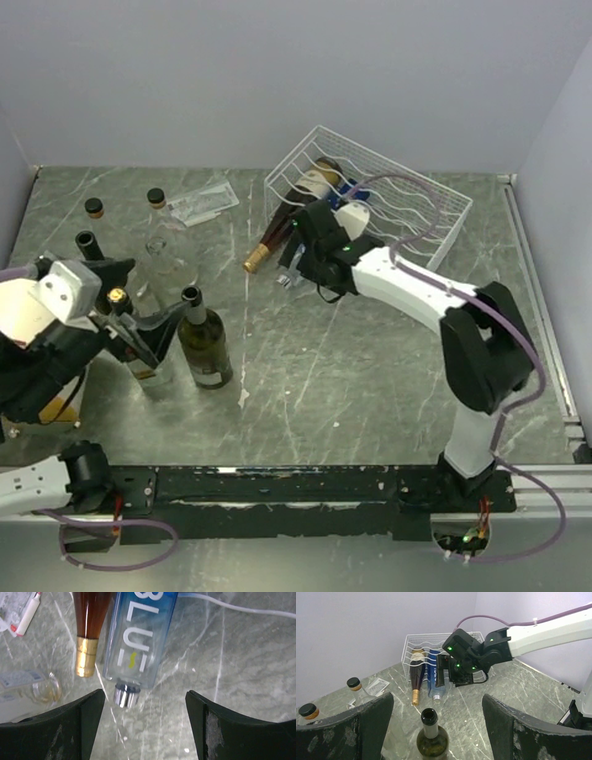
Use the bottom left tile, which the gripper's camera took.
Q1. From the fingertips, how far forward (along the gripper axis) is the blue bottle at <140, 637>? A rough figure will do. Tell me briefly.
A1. 5 cm along the approach axis.

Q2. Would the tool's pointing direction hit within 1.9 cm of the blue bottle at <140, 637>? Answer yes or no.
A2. No

